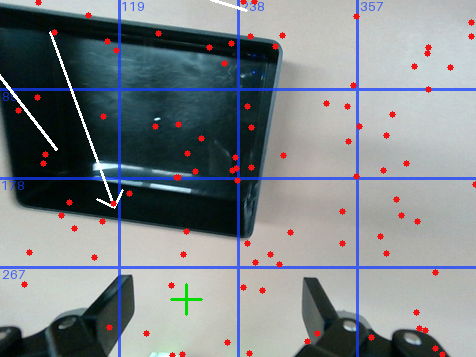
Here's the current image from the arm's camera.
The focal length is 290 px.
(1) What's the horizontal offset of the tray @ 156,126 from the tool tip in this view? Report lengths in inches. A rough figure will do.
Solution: Left by 4 inches.
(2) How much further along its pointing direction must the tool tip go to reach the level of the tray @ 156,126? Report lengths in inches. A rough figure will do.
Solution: Around 11 inches.
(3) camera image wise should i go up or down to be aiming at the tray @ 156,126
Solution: Up.
